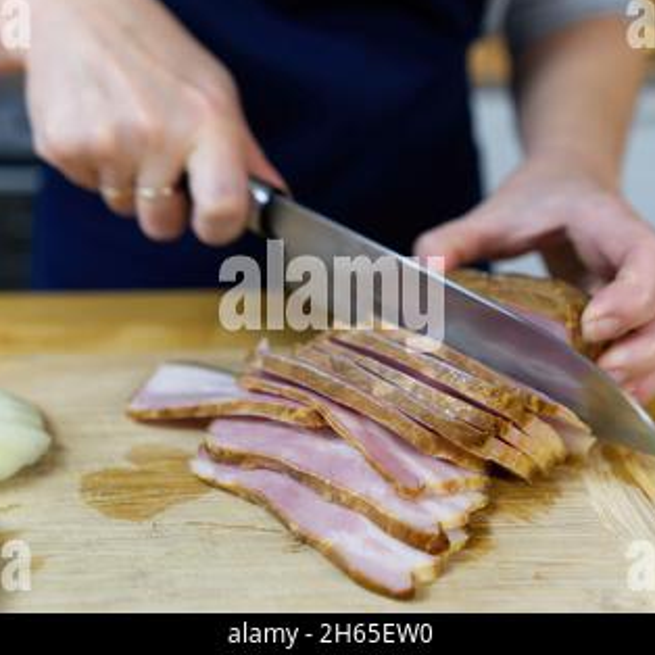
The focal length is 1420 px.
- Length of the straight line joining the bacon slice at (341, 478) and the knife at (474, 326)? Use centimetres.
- That's roughly 8.9 centimeters.
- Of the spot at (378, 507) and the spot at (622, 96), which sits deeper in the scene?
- Looks like the spot at (622, 96).
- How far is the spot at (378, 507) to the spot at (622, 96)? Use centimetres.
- My estimate is 30.7 centimeters.
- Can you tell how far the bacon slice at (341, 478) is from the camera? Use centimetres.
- Maybe 55.7 centimeters.
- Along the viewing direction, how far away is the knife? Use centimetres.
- That's 59.2 centimeters.
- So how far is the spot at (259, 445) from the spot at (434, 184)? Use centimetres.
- Just about 23.6 centimeters.
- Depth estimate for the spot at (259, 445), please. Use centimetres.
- It's roughly 57.6 centimeters from the lens.
